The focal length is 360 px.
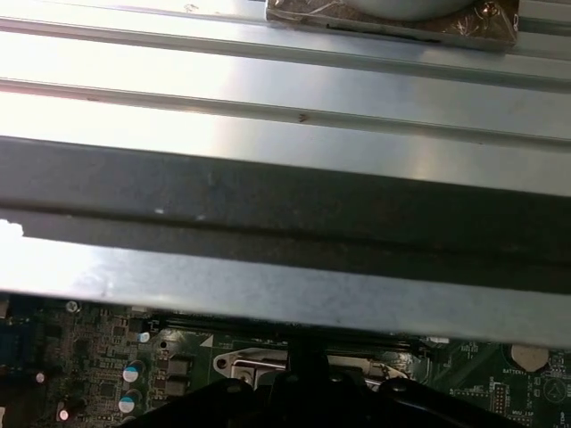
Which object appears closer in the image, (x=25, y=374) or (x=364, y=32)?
(x=25, y=374)

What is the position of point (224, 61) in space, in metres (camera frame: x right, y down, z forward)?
(-0.037, -0.099, 0.224)

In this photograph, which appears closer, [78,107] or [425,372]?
[425,372]

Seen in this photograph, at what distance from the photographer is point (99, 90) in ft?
0.720

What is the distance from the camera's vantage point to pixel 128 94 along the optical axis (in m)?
0.221

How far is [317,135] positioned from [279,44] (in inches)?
2.50

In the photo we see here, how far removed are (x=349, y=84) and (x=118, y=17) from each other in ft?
0.502

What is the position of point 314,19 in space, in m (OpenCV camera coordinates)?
(0.019, -0.125, 0.220)

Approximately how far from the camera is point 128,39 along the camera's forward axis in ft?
0.741

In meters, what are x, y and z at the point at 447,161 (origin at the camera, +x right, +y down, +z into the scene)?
(0.104, -0.036, 0.224)

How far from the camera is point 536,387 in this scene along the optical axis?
188 mm

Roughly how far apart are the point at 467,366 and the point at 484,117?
15.2 centimetres

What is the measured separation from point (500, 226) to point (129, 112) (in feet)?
0.744

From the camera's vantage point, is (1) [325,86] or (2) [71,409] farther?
(1) [325,86]

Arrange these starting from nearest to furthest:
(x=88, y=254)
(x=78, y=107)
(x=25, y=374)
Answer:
1. (x=88, y=254)
2. (x=25, y=374)
3. (x=78, y=107)

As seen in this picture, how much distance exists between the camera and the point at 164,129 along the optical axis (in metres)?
0.221

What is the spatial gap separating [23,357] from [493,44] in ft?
1.071

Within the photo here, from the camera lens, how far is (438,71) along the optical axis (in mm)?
229

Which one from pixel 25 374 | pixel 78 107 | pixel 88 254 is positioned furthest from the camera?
pixel 78 107

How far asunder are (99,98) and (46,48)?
0.145 ft

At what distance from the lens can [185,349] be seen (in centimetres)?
18.5

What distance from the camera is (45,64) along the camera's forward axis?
219mm

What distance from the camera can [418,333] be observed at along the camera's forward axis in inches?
1.66
